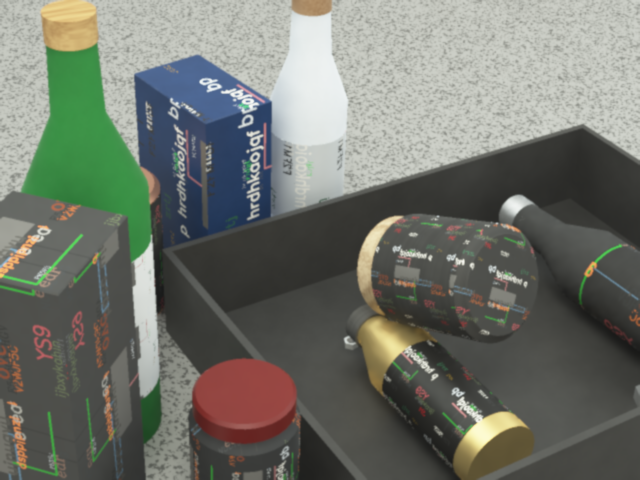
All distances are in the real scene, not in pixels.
> How far off is the spot at (607, 142) from the spot at (150, 72)? A rough figure will do. Reply in plain English.
roughly 39 cm
> What's the distance from my viewpoint to the bottle at (584, 265)? A rough figure will do. Reply in plain English.
Close to 90 cm.
> Give the depth of the jar at (244, 423) relative to the camera. A rough figure will do. Reply in plain English.
67 cm from the camera.
> how far between the bottle at (584, 265) and the jar at (244, 423)
A rough figure will do. Reply in plain English.
Approximately 35 cm.
